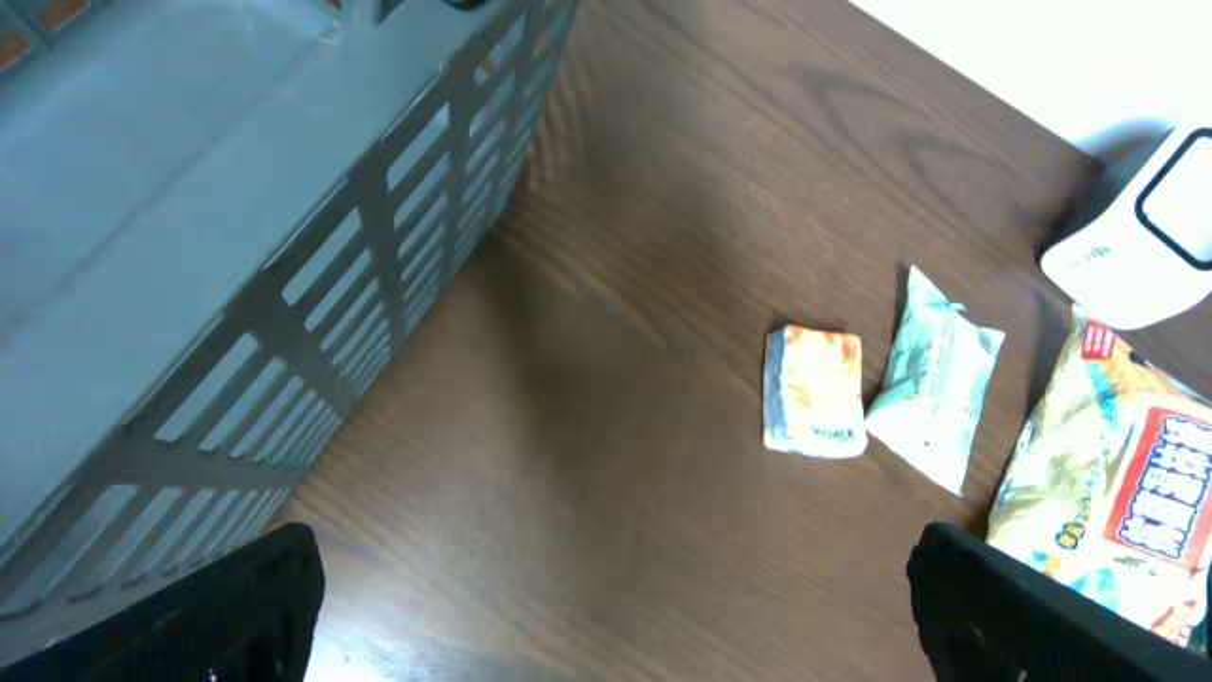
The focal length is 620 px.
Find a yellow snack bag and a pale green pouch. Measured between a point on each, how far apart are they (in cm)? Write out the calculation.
Yellow snack bag: at (1101, 518), depth ≈ 34.7 cm
Pale green pouch: at (923, 415), depth ≈ 36.3 cm
Gap in the image plane ≈ 11.0 cm
Depth gap = 36.3 − 34.7 = 1.6 cm
Distance = √(gap in the image plane² + depth gap²) = √(11.0² + 1.6²) = 11.1 cm
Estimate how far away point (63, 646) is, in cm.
6.0
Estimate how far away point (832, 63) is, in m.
0.47
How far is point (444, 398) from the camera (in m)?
0.34
